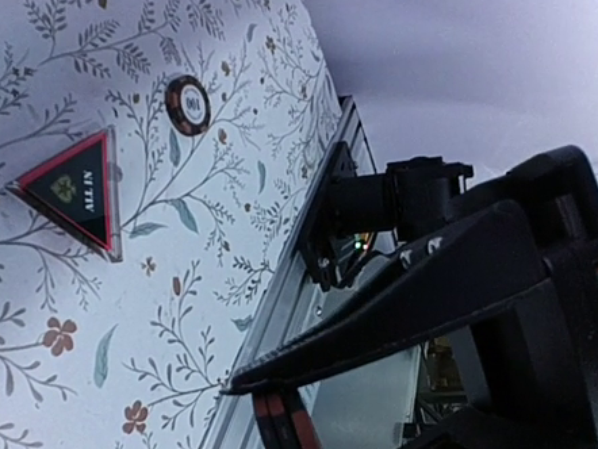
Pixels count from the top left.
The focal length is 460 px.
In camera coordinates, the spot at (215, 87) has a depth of 12.6 in.
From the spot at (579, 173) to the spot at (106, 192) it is 7.7 in.
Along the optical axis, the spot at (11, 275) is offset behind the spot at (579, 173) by 2.3 in.
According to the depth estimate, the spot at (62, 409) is 6.7 in from the camera.
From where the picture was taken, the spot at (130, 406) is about 8.2 in away.
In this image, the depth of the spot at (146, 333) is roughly 9.0 in.
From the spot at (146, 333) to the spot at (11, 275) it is 3.4 in.
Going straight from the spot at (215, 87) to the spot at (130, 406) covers 8.7 in.
